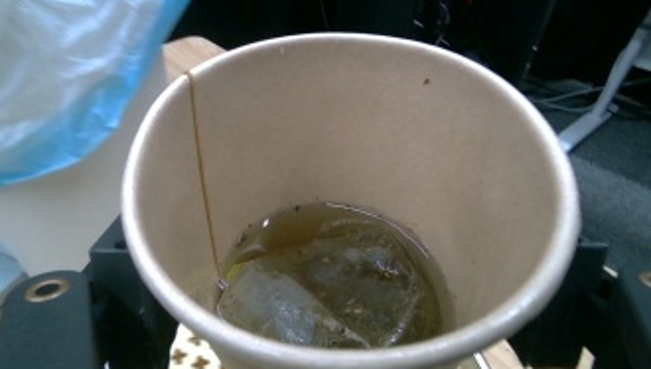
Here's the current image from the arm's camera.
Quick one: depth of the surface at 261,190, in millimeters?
110mm.
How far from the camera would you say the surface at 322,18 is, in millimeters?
1574mm.
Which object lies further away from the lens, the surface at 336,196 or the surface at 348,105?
The surface at 336,196.
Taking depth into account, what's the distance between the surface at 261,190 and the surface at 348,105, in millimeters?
32mm.
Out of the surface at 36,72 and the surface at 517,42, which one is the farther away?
The surface at 517,42.
